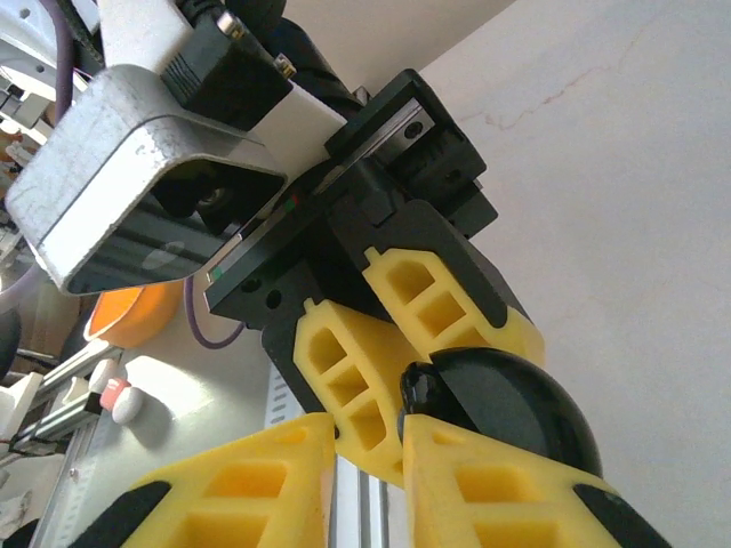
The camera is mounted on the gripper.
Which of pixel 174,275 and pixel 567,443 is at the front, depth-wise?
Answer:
Should be pixel 567,443.
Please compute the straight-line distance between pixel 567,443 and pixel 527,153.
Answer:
Somewhere around 34.0 centimetres.
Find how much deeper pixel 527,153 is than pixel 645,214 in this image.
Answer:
Estimated 9.4 centimetres.
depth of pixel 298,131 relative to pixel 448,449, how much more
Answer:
Approximately 4.9 centimetres.
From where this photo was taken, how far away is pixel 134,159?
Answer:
About 7.4 centimetres from the camera.
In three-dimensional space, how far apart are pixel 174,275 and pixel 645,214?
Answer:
Looks like 28.4 centimetres.
